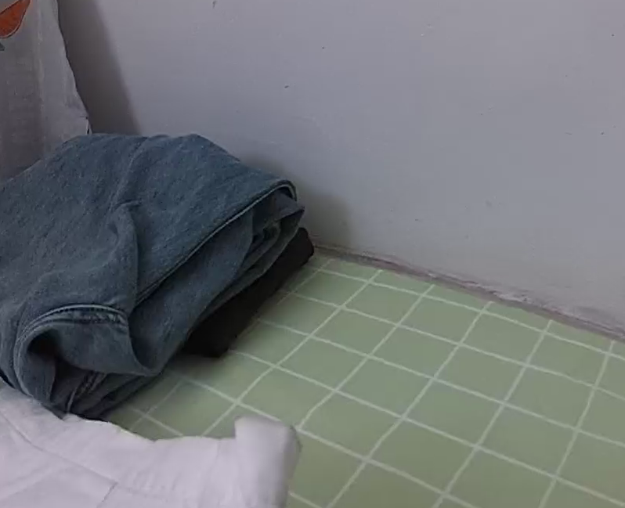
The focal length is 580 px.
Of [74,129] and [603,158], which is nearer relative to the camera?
[603,158]

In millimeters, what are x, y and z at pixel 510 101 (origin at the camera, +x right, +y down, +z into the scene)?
(125, -102, 349)

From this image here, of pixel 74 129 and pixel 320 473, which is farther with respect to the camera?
pixel 74 129

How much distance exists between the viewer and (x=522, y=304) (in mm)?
403

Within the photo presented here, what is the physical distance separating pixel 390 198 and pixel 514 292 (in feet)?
0.386

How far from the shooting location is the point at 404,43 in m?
0.375

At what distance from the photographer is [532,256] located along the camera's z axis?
0.391 m

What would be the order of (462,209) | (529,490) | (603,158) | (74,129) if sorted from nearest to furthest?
(529,490) < (603,158) < (462,209) < (74,129)

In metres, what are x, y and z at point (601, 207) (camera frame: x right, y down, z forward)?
(0.184, -0.037, 0.341)

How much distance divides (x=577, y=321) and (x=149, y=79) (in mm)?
435

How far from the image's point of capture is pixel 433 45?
0.363 metres

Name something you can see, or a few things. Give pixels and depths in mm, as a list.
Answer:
- pale wall (494, 36): 334 mm

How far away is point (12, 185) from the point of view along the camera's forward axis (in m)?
0.445

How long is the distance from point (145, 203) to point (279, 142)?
136 millimetres

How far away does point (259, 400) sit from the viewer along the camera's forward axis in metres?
0.349

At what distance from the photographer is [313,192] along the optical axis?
490mm

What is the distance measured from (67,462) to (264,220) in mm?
211

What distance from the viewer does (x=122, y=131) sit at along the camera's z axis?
602mm
